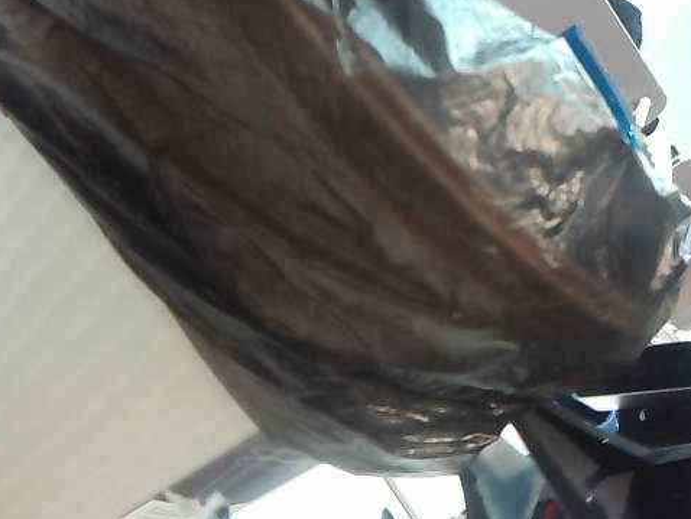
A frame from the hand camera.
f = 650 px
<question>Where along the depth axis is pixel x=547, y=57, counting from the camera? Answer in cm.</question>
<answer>Its depth is about 14 centimetres.</answer>
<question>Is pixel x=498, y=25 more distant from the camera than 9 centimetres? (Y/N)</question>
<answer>Y</answer>
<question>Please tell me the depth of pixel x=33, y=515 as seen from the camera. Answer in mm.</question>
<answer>Around 238 millimetres.</answer>
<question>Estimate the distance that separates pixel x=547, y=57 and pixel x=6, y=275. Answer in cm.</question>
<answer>Approximately 16 centimetres.</answer>
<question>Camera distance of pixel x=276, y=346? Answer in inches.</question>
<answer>Close to 6 inches.</answer>
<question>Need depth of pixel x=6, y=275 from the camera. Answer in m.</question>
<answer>Maybe 0.19 metres.</answer>
